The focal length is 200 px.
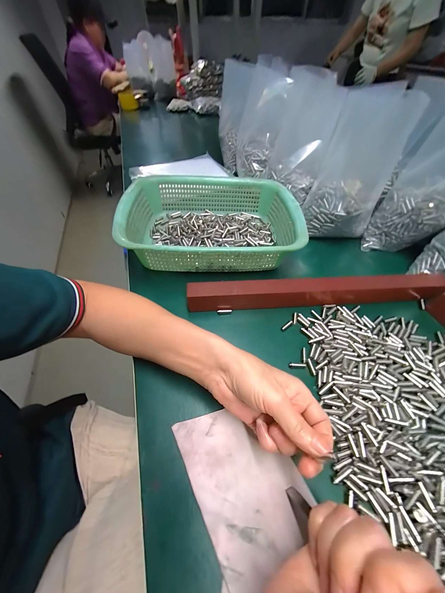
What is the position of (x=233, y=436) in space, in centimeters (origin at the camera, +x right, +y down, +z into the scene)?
(1.2, 14.5, 20.9)

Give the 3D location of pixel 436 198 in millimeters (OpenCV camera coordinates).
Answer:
(357, -163, 339)

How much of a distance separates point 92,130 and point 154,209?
72.93 inches

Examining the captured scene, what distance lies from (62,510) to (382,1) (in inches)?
86.24

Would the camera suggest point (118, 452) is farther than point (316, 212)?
No

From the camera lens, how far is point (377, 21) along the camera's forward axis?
1.104 m

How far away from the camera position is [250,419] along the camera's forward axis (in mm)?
195

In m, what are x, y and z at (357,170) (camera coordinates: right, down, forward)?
(0.257, -0.239, 0.389)

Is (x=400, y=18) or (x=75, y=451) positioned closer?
(x=75, y=451)

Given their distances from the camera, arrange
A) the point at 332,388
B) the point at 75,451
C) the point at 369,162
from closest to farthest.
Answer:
the point at 332,388 → the point at 75,451 → the point at 369,162

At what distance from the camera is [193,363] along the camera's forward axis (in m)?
0.204

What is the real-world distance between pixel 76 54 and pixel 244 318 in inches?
77.87

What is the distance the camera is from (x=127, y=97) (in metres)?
1.054

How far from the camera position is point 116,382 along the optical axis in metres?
0.487

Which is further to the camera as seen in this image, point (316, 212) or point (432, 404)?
point (316, 212)

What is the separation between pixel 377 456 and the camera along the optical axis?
19.3 cm

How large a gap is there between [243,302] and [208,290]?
0.056m

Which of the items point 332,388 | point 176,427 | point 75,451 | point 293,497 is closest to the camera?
point 293,497

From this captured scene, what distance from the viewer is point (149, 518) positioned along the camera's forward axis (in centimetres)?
17.2

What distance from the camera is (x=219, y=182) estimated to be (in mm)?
421

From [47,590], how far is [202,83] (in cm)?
162.2

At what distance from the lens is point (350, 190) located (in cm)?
38.2

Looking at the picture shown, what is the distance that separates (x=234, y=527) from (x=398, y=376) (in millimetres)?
242
